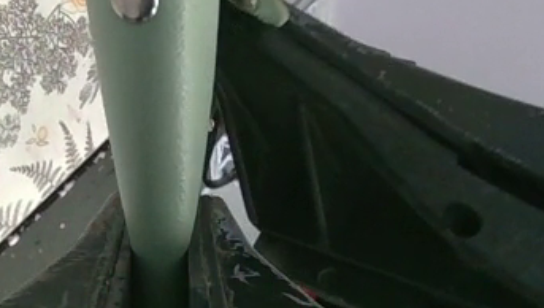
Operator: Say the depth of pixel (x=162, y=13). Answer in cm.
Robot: That's 8.8 cm.
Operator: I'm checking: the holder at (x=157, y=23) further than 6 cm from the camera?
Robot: Yes
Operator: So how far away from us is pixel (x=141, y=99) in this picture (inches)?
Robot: That's 3.7 in.
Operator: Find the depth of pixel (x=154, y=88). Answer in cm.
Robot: I'd estimate 9.3 cm.
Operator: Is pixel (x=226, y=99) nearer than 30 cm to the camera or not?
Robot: Yes
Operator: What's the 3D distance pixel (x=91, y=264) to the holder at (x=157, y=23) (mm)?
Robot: Approximately 36 mm.
